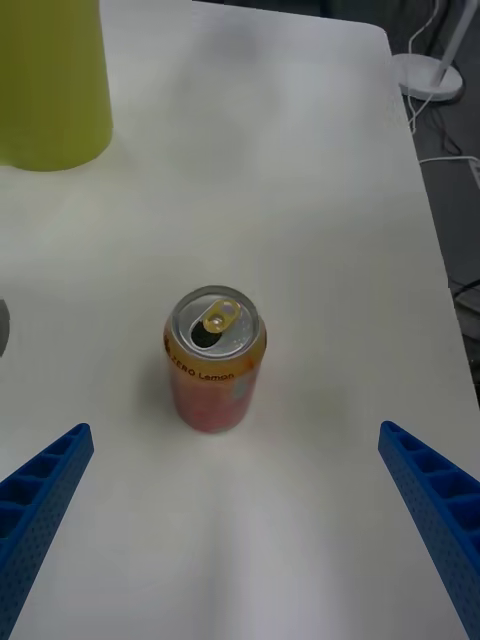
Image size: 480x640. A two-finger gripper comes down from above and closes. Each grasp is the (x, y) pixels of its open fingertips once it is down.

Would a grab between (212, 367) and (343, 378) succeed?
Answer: No

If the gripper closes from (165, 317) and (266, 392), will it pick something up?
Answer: Yes

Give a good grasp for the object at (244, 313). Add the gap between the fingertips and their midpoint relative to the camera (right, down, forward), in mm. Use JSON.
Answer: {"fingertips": [[149, 348], [278, 353]], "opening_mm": 86, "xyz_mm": [-16, 19, 263]}

